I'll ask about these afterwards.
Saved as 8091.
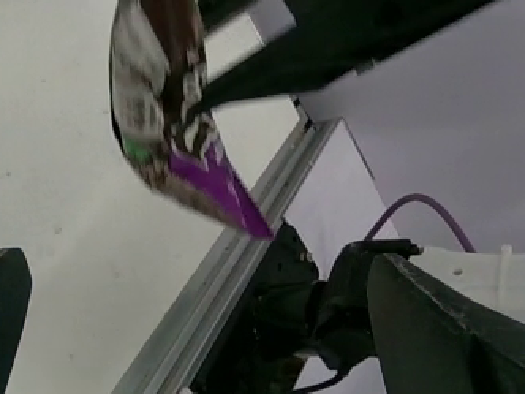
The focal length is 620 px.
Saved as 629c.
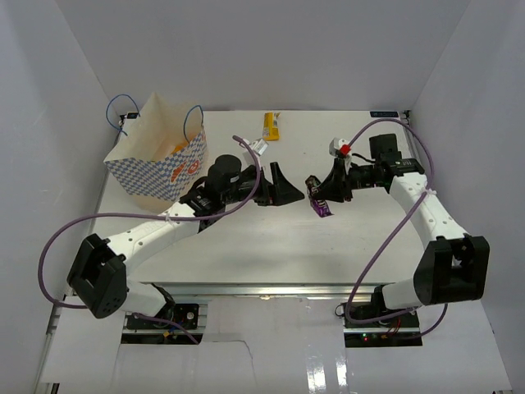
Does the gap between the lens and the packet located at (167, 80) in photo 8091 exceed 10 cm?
yes
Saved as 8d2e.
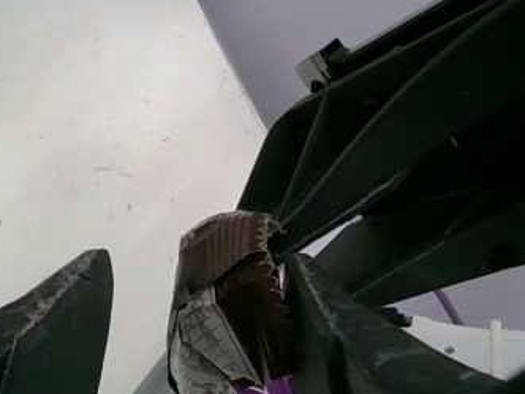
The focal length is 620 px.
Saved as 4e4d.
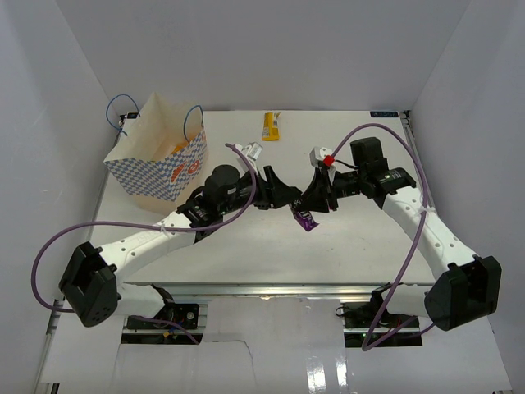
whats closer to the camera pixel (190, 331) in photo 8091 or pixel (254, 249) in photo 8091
pixel (190, 331) in photo 8091
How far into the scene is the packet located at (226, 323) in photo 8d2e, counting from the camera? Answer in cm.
13.7 cm
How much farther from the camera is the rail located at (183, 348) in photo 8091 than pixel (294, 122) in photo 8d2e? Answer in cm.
25.9 cm
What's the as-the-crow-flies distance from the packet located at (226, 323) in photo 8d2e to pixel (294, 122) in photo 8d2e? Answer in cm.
8.8 cm
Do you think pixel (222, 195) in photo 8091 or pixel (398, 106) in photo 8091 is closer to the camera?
pixel (222, 195) in photo 8091
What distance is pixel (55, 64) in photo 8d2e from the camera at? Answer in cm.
45.6 cm
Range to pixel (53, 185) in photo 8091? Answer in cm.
39.9 cm
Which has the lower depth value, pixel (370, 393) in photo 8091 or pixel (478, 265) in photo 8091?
pixel (478, 265) in photo 8091
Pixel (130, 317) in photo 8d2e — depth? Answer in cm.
45.4 cm
